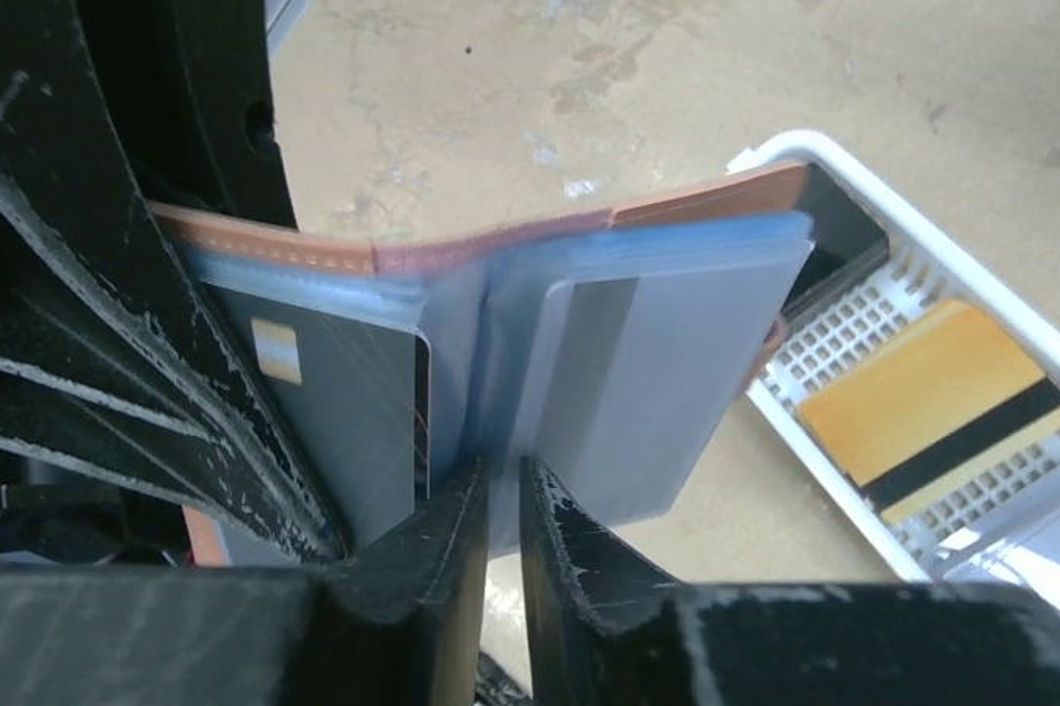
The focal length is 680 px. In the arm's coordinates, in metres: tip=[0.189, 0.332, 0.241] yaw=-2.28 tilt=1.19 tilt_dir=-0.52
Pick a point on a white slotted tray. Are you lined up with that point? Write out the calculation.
White slotted tray: at (930, 270)
Going straight down, the gripper lands at: (692, 543)
Gap right in the picture ~ 0.122 m
Gap up in the picture ~ 0.114 m
Picture right, in the arm's axes = (cos(yaw), sin(yaw)) = (cos(-2.28), sin(-2.28)) = (-0.651, -0.759)
Picture up, in the arm's axes = (-sin(yaw), cos(yaw)) = (0.759, -0.651)
Move = gap right * picture right + gap up * picture up = 0.122 * (-0.651, -0.759) + 0.114 * (0.759, -0.651) = (0.007, -0.167) m
New position = tip + move = (0.189, 0.332) + (0.007, -0.167) = (0.196, 0.165) m
Distance to move = sqrt(0.007**2 + (-0.167)**2) = 0.167 m
Lined up (within 0.02 m)? 0.167 >= 0.02, so no
